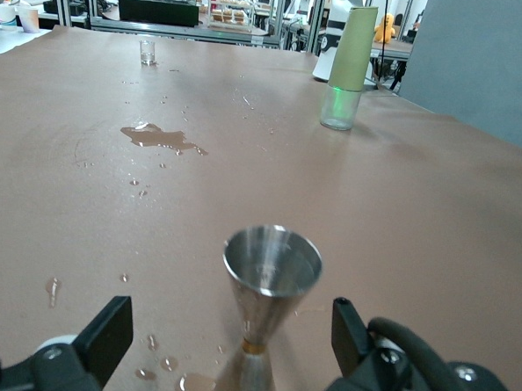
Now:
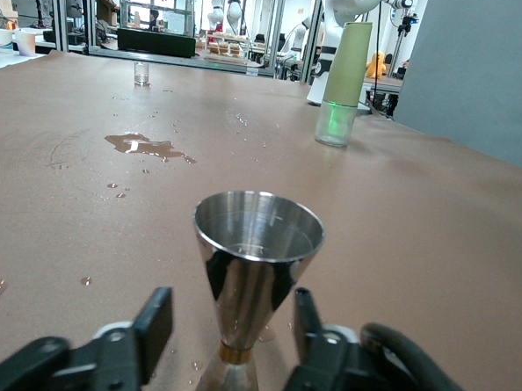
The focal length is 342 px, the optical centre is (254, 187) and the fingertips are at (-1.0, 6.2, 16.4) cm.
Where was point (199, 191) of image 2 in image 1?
[212, 186]
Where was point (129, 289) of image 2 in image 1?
[161, 284]
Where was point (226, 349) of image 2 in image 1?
[247, 344]
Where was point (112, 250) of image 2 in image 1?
[143, 248]
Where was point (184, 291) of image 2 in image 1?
[206, 284]
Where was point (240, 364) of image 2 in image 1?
[258, 354]
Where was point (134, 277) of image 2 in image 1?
[164, 273]
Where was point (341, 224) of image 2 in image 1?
[343, 215]
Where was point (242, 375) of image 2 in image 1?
[259, 362]
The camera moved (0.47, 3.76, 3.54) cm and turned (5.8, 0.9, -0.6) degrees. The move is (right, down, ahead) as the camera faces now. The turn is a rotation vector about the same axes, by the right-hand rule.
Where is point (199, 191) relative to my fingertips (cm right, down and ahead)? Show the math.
Match in image 1: (212, 186)
Lens distortion: small
Corrected for the turn = (212, 186) rotated by (-5.8, -0.9, 0.6) degrees = (206, 220)
Parallax in y = 220 - 191 = 29 px
Pixels from centre = 220 - 187 = 33 px
Depth = (focal length * move down - pixels from centre * move ahead) / parallax = (342 * 3.76 - 33 * 3.54) / 29 = (1285.92 - 116.82) / 29 = 1169.1 / 29 = 40.3 cm
Right of the camera = (x - centre x) * depth / focal length = (199 - 254) * 40.3 / 342 = -6.5 cm
Down from the camera = (y - centre y) * depth / focal length = (191 - 187) * 40.3 / 342 = 0.5 cm
Offset = (right, down, depth) - fingertips = (-6.5, 0.5, 40.3) - (-1.0, 6.2, 16.4) = (-5.5, -5.7, 23.9) cm
If I closed now, would that point be between the fingertips? no
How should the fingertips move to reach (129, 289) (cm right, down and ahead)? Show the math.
Match in image 1: (161, 284)
Lens distortion: small
Corrected for the turn = (161, 284) rotated by (-5.8, -0.9, 0.6) degrees = (151, 322)
Parallax in y = 322 - 289 = 33 px
Pixels from centre = 322 - 187 = 135 px
Depth = (focal length * move down - pixels from centre * move ahead) / parallax = (342 * 3.76 - 135 * 3.54) / 33 = (1285.92 - 477.9) / 33 = 808.02 / 33 = 24.5 cm
Right of the camera = (x - centre x) * depth / focal length = (129 - 254) * 24.5 / 342 = -9.0 cm
Down from the camera = (y - centre y) * depth / focal length = (289 - 187) * 24.5 / 342 = 7.3 cm
Offset = (right, down, depth) - fingertips = (-9.0, 7.3, 24.5) - (-1.0, 6.2, 16.4) = (-8.0, 1.1, 8.1) cm
If I closed now, would that point be between the fingertips? no
